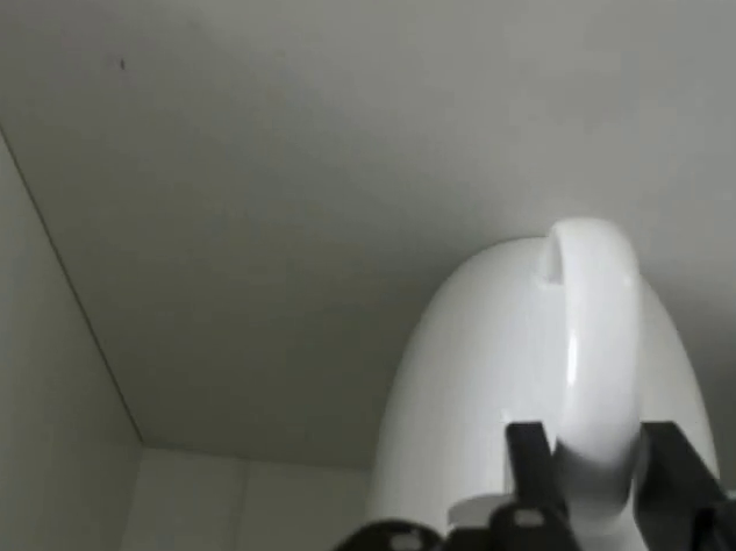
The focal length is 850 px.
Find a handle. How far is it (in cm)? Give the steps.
Pixel: (587, 264)
Endpoints: (586, 218), (612, 527)
Size in the image = sqrt((612 - 586)^2 + (527 - 218)^2) = 310 px
Actual size ≈ 6.5 cm
Depth = focal length * actual size / size in the image = 850 * 6.5 / 310 = 17.8 cm
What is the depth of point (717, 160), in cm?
20.7
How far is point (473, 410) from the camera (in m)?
0.201
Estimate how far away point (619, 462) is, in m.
0.167
